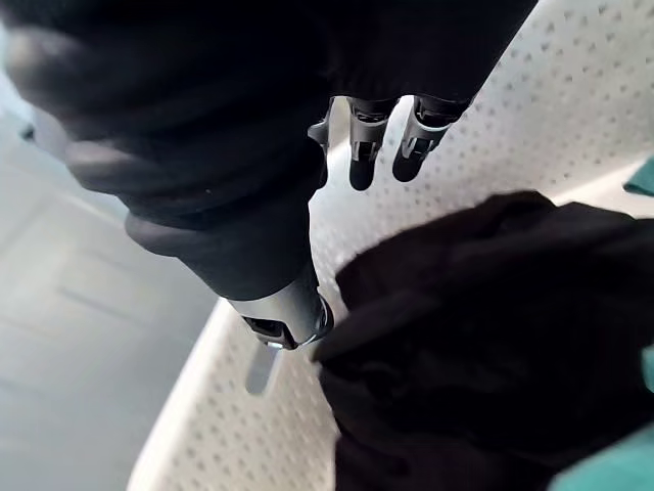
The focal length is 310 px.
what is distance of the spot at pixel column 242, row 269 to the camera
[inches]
The spot at pixel column 242, row 269 appears at a camera distance of 2.7 inches.
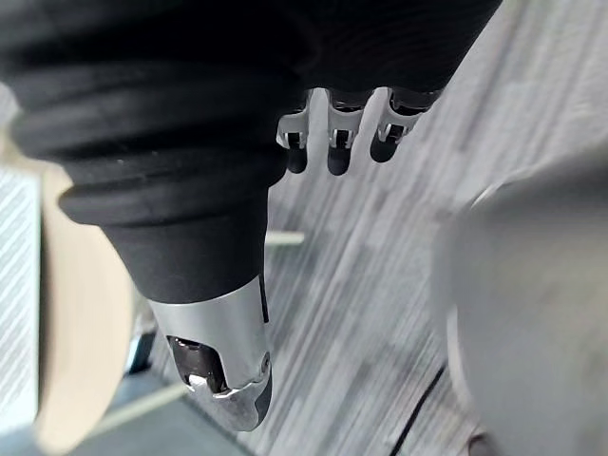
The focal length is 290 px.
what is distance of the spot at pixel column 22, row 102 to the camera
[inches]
The spot at pixel column 22, row 102 appears at a camera distance of 1.6 inches.
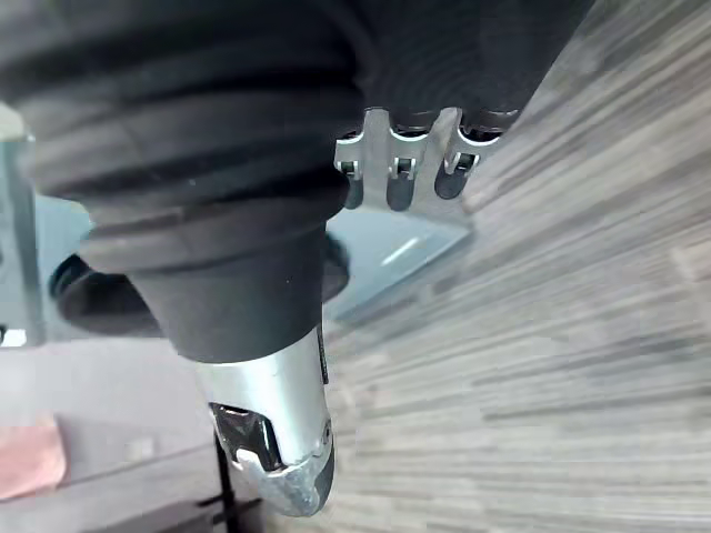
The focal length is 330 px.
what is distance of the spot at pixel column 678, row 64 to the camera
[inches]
The spot at pixel column 678, row 64 appears at a camera distance of 17.9 inches.
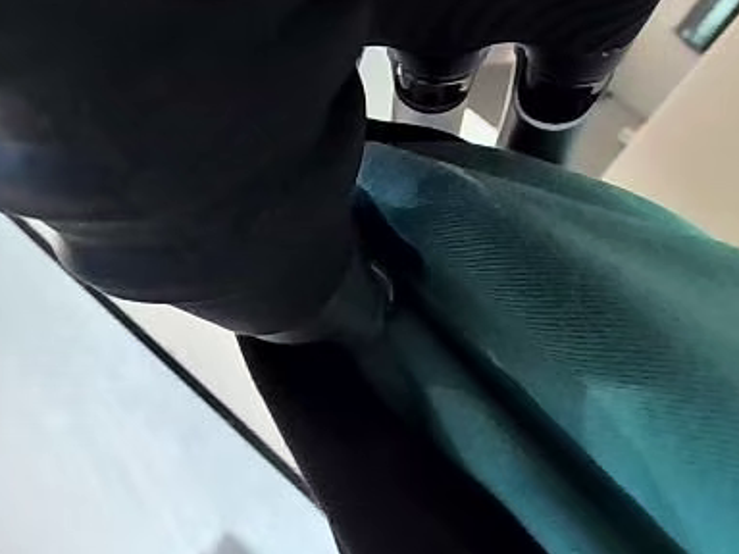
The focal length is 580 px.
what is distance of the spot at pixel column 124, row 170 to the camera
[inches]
The spot at pixel column 124, row 170 appears at a camera distance of 2.1 inches.
